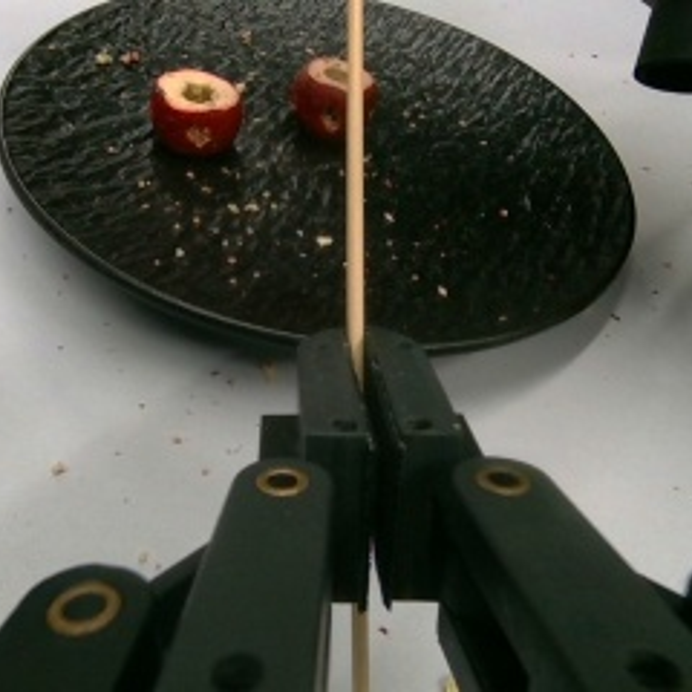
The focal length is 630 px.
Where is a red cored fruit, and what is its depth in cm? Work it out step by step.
Position in the image: (197, 99)
Edge pixels: (151, 112), (240, 112)
Apparent size = 240 − 151 = 89 px
Actual size ≈ 2.8 cm
Distance from the camera = focal length × actual size / apparent size = 630 × 2.8 / 89 = 19.8 cm
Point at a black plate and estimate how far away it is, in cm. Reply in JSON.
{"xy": [497, 209], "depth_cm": 20.9}
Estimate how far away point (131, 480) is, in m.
0.14
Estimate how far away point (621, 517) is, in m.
0.15
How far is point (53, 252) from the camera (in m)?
0.18
